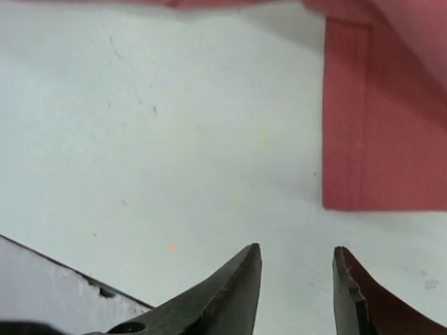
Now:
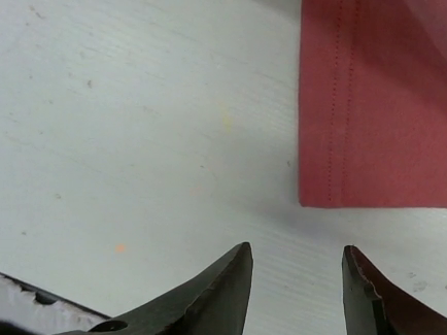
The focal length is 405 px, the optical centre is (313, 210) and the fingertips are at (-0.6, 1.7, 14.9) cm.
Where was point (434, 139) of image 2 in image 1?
[438, 152]
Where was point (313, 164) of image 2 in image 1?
[335, 173]
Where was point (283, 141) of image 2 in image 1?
[310, 155]
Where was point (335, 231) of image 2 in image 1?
[354, 233]
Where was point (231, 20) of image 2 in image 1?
[268, 56]
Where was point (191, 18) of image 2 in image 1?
[236, 55]
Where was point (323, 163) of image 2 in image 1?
[343, 172]
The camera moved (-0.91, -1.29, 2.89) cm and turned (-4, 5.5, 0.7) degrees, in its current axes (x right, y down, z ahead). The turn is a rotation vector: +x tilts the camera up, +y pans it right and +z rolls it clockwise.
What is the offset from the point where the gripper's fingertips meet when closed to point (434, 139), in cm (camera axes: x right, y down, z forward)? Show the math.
In image 1: (438, 152)
Lens distortion: small
Without the rotation = (438, 152) rotated by (4, -5.5, -0.7) degrees = (397, 123)
Shift in x = 397 - 434 = -37 px
Pixels from centre = 397 - 313 = 84 px
Depth = (focal length × move right - pixels from centre × move ahead) / shift = (405 × (-0.91) - 84 × 2.89) / (-37) = (-368.55 - 242.76) / (-37) = -611.31 / (-37) = 16.5 cm
Right of the camera = (x - centre x) × depth / focal length = (434 - 313) × 16.5 / 405 = 4.9 cm
Down from the camera = (y - centre y) × depth / focal length = (139 - 210) × 16.5 / 405 = -2.9 cm
From the fingertips = (right, down, depth) - fingertips = (4.9, -2.9, 16.5) - (-0.6, 1.7, 14.9) = (5.5, -4.6, 1.6) cm
Is that point where the fingertips would close? no
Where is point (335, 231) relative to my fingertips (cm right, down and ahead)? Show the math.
In image 1: (354, 233)
Lens distortion: small
Without the rotation = (354, 233) rotated by (4, -5.5, -0.7) degrees = (315, 204)
Shift in y = 204 - 231 = -27 px
Pixels from centre = 204 - 210 = -6 px
Depth = (focal length × move down - pixels from centre × move ahead) / shift = (405 × (-1.29) - (-6) × 2.89) / (-27) = (-522.45 - (-17.34)) / (-27) = -505.11 / (-27) = 18.7 cm
Right of the camera = (x - centre x) × depth / focal length = (335 - 313) × 18.7 / 405 = 1.0 cm
Down from the camera = (y - centre y) × depth / focal length = (231 - 210) × 18.7 / 405 = 1.0 cm
From the fingertips = (right, down, depth) - fingertips = (1.0, 1.0, 18.7) - (-0.6, 1.7, 14.9) = (1.6, -0.7, 3.8) cm
Is that point where the fingertips would close? no
